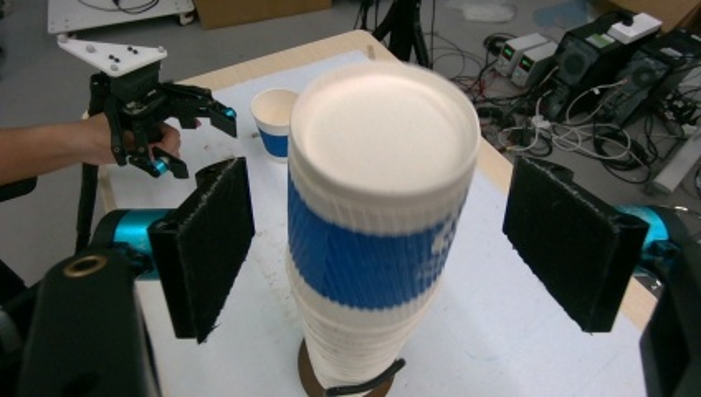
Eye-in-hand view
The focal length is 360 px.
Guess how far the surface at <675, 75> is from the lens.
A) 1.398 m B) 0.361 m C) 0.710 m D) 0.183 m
A
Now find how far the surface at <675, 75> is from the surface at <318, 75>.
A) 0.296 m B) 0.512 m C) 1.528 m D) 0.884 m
C
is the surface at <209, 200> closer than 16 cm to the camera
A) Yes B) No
A
